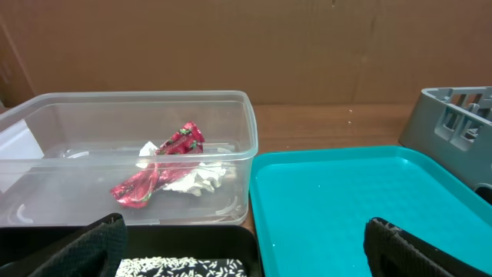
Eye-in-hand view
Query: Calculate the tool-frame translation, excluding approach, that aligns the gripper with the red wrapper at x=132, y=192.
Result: 12.4 cm left and 10.0 cm down
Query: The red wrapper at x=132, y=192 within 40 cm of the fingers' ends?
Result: yes
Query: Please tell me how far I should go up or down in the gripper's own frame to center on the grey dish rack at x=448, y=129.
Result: 8.4 cm down
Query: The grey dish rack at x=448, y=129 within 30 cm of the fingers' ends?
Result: no
